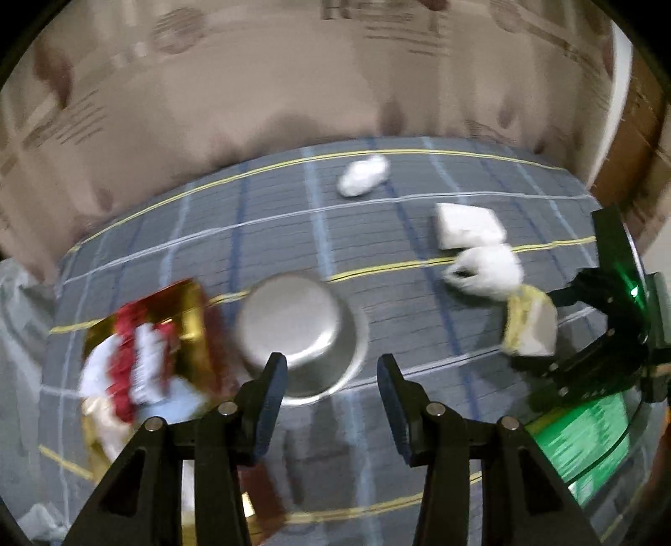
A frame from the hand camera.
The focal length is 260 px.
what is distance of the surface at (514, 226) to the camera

around 284 millimetres

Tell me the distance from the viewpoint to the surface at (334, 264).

around 269 millimetres

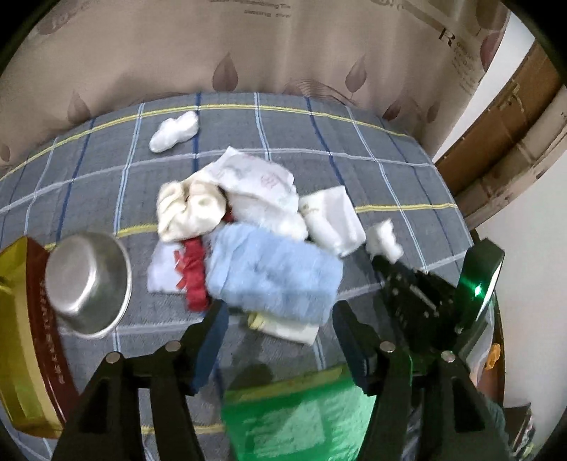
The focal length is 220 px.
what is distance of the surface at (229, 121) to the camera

around 303 millimetres

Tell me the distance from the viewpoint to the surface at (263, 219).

around 183 millimetres

